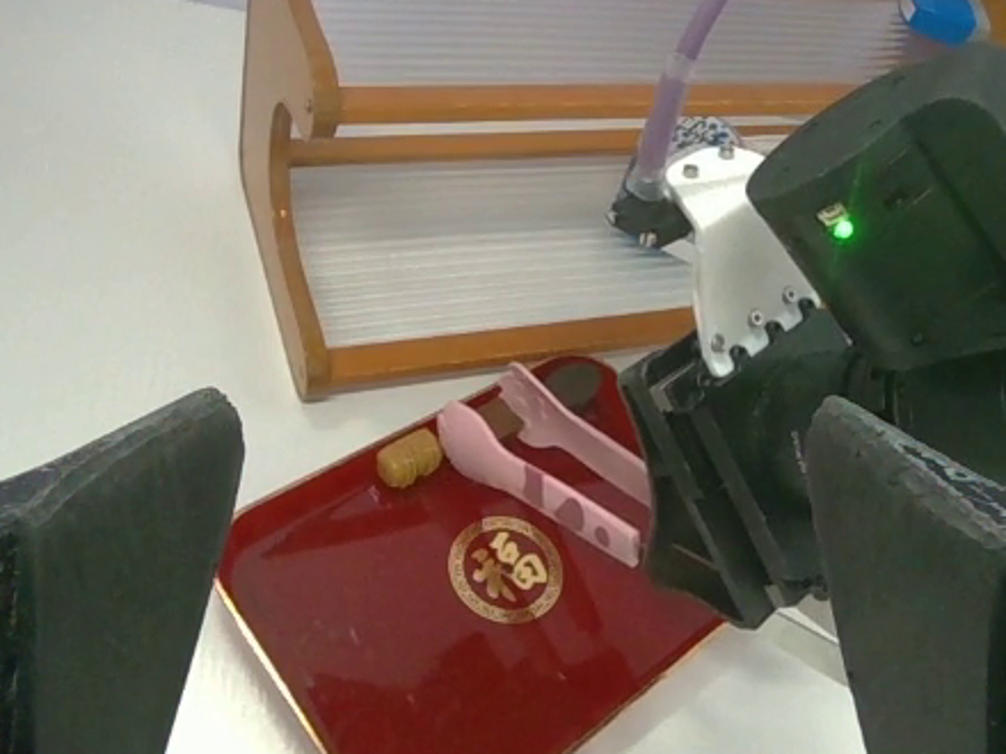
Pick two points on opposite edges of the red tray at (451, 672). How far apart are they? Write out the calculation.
Physical size ≈ 16.9 cm
Edges: (334, 467), (567, 752)
Size in the image = √((567 - 334)² + (752 - 467)²) = 368 px
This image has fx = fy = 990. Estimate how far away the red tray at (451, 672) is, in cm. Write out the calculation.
Distance from the camera = focal length × physical size / size in the image = 990 × 16.9 / 368 = 45.5 cm
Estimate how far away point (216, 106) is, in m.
0.65
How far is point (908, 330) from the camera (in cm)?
24.9
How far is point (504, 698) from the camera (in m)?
0.43
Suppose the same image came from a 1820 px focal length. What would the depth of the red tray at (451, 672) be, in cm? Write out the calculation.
Distance from the camera = focal length × physical size / size in the image = 1820 × 16.9 / 368 = 83.6 cm
